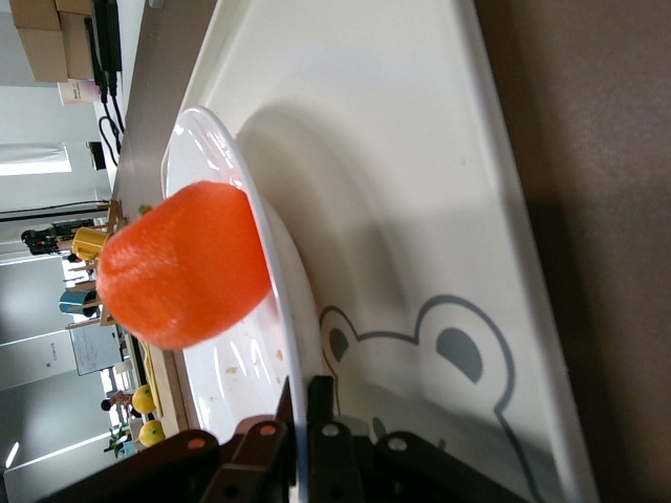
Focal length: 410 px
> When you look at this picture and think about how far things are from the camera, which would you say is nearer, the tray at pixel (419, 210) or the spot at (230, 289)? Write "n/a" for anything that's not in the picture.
The tray at pixel (419, 210)
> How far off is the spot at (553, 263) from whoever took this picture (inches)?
3.5 inches
